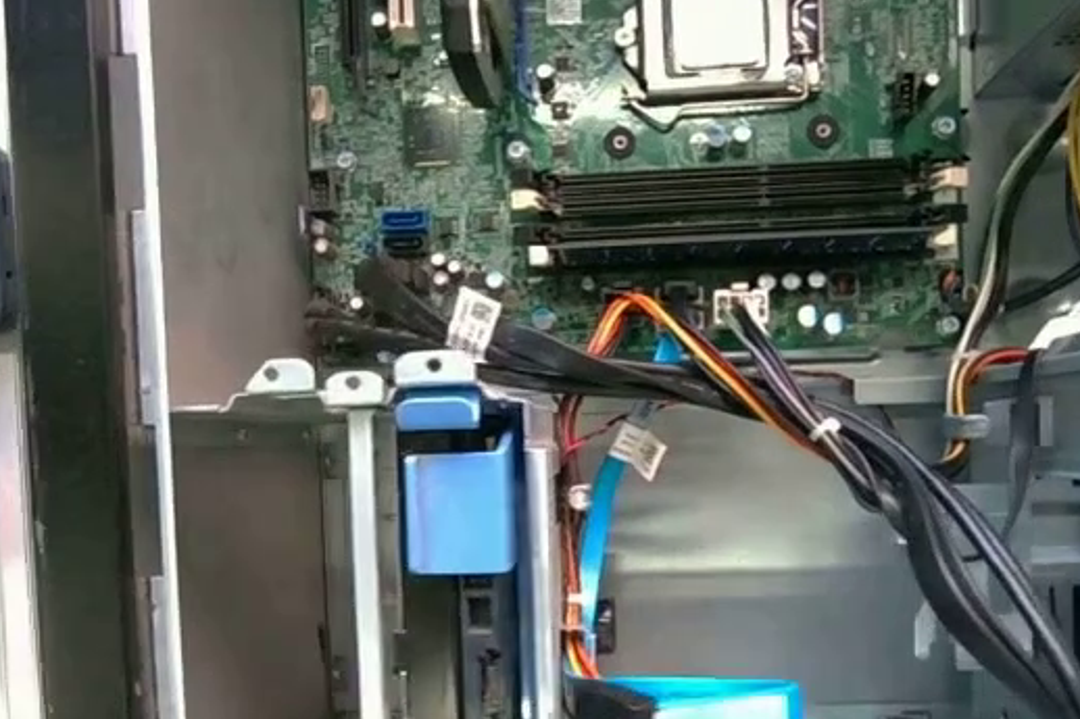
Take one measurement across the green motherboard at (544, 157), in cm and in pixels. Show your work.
True size ≈ 24.3 cm
Endpoints: (309, 157), (960, 157)
Apparent size = 960 - 309 = 651 px
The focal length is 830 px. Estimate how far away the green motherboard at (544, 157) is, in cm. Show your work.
Distance = focal length · true size / apparent size = 830 · 24.3 / 651 = 31.0 cm
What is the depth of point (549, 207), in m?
0.299
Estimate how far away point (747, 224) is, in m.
0.299
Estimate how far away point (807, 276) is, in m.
0.302
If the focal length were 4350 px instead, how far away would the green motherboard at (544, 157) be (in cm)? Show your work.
Distance = focal length · true size / apparent size = 4350 · 24.3 / 651 = 162.4 cm
